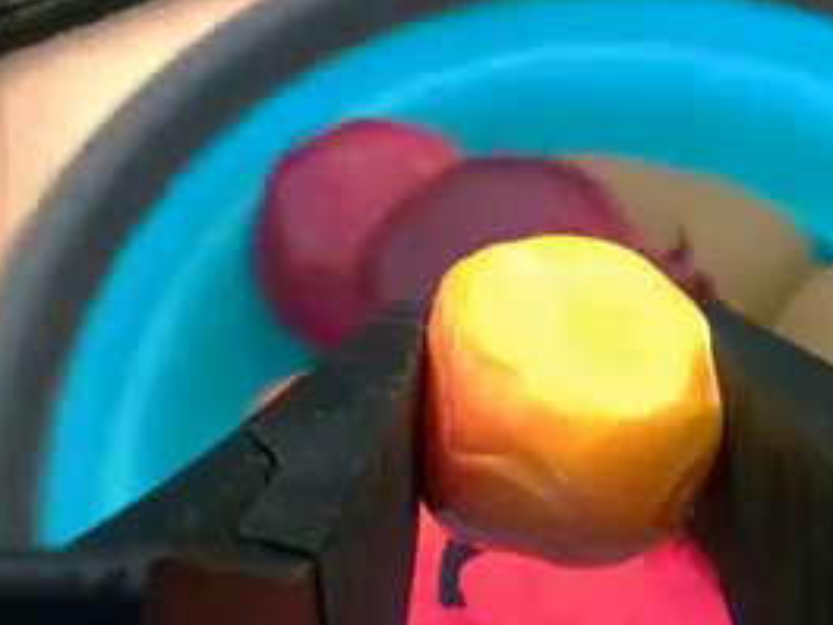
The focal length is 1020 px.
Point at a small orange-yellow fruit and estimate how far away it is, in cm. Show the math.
Location: (572, 364)
Endpoints: (569, 563), (577, 238)
Apparent span = √((577 - 569)² + (563 - 238)²) = 325 px
Physical span ≈ 2.9 cm
Distance = focal length · physical span / apparent span = 1020 · 2.9 / 325 = 9.1 cm
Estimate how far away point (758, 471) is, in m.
0.082
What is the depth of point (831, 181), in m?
0.195
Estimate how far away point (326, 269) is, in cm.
18.0
